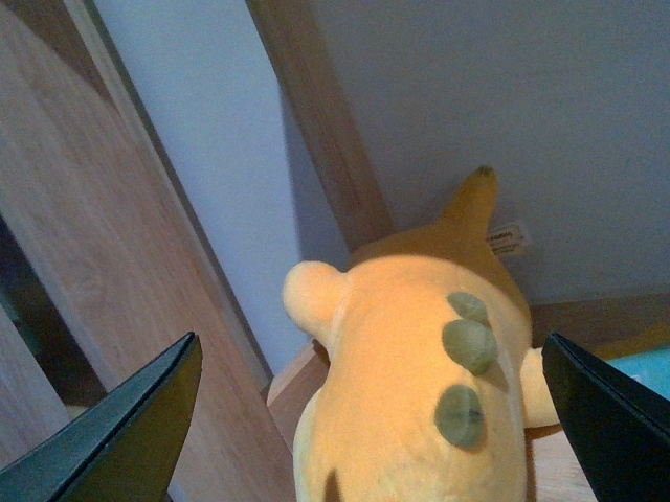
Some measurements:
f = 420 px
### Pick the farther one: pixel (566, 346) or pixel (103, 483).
I think pixel (566, 346).

